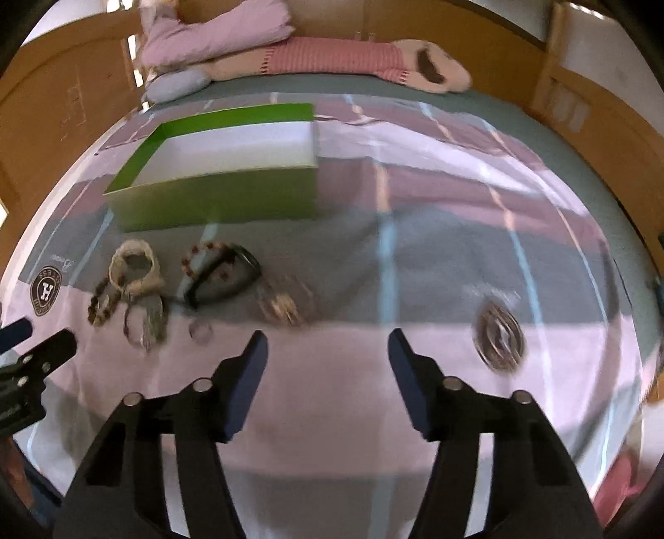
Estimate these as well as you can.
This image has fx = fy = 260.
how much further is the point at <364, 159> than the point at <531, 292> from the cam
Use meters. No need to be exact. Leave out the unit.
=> 0.12
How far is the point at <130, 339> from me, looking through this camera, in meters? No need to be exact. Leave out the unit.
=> 0.19
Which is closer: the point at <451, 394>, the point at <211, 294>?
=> point at <451, 394>
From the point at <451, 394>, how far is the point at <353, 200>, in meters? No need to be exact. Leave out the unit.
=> 0.27
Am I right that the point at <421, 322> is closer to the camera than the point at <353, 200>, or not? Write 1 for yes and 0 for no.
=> 1
